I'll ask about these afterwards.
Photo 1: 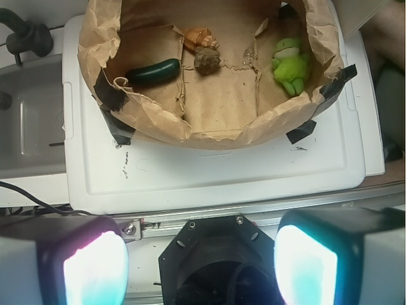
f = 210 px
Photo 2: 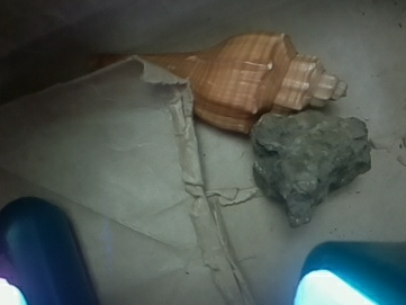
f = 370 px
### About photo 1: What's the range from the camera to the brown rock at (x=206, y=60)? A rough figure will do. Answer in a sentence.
The brown rock at (x=206, y=60) has a depth from the camera of 10 inches.

